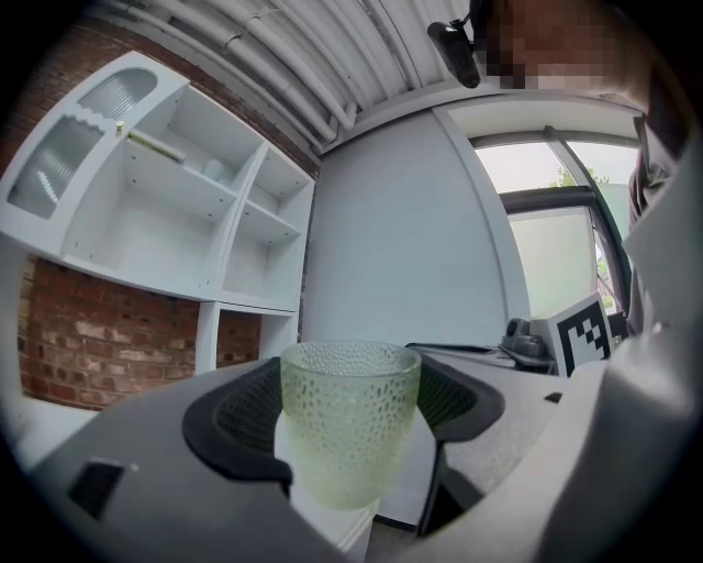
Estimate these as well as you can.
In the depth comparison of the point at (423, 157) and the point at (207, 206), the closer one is the point at (207, 206).
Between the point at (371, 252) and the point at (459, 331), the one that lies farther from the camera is the point at (371, 252).
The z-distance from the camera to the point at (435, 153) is seventy-seven centimetres.
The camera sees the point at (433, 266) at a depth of sixty-seven centimetres.
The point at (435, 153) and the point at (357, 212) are sixty centimetres apart.
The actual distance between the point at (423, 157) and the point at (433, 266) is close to sixty-nine centimetres.
